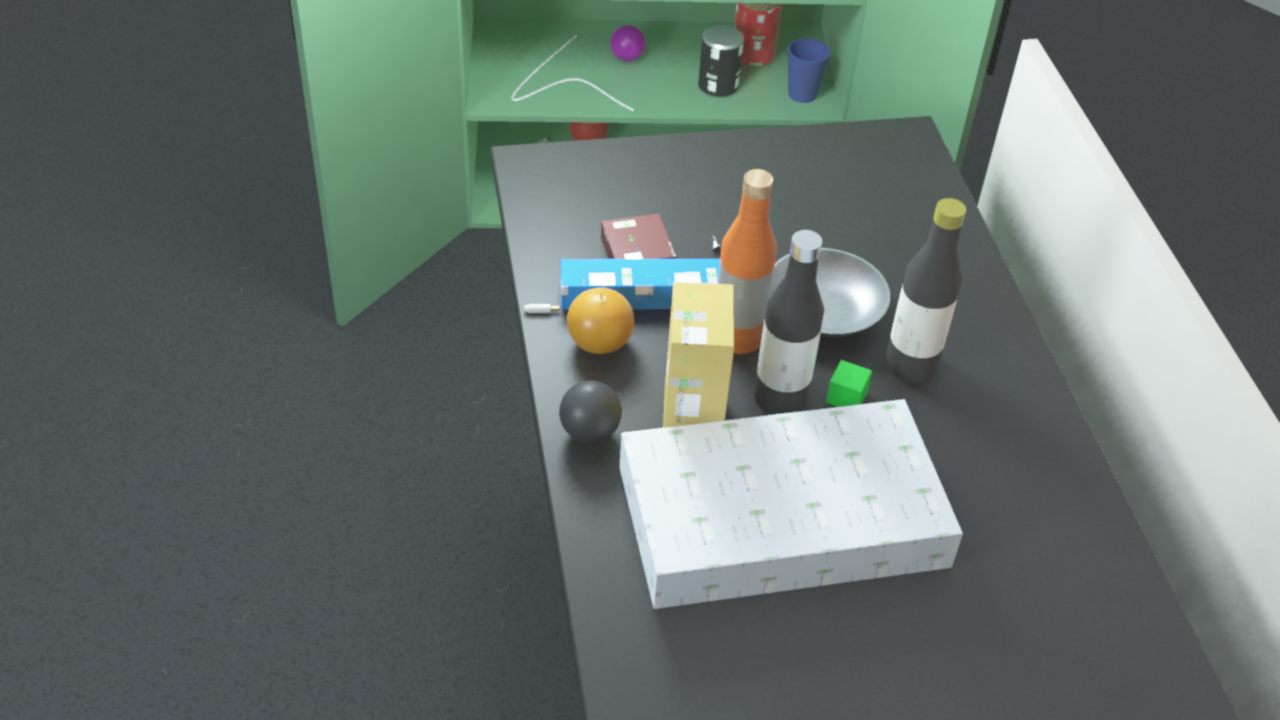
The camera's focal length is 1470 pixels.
[INFO] the ball located at <590, 412> range from camera: 1.52 m
[INFO] the box located at <785, 503> range from camera: 1.45 m
[INFO] the spot at pixel <672, 390> range from camera: 1.49 m
[INFO] the bottle located at <750, 261> range from camera: 1.57 m
[INFO] the spot at pixel <695, 92> range from camera: 2.65 m
[INFO] the spot at pixel <693, 358> range from camera: 1.46 m
[INFO] farther one between the spot at pixel <752, 339> and the spot at pixel <771, 49>: The spot at pixel <771, 49>
[INFO] the spot at pixel <563, 426> depth estimate: 1.54 m
